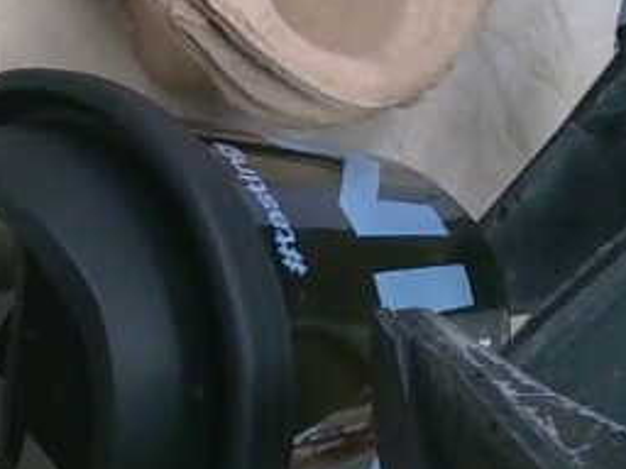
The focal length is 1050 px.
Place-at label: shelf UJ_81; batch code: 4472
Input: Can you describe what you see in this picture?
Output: A dark, shiny container with light blue markings and a thick black rounded rim lies by black gripper fingers, with a tan, layered, rounded object behind it on a pale surface.
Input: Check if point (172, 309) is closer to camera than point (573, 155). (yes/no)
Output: Yes.
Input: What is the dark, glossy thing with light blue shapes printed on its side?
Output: It looks like a dark see-through cup or jar.
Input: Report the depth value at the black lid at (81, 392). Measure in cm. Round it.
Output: 13
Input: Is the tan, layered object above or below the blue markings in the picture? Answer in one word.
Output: Above
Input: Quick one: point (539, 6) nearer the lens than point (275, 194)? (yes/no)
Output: No.
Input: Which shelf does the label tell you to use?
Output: The label says to use shelf UJ_81.
